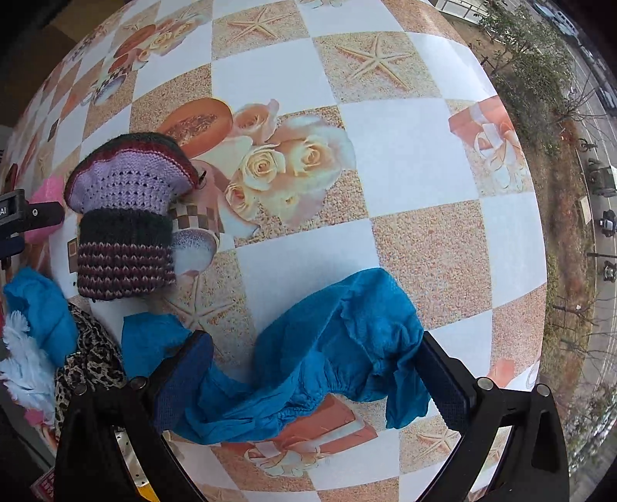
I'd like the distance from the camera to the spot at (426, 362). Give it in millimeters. 86
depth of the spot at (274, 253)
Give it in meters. 0.111
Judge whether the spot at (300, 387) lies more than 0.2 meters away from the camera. no
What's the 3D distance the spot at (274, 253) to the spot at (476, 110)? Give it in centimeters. 15.5
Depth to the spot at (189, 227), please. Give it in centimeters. 11.0
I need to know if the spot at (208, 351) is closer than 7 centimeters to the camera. no
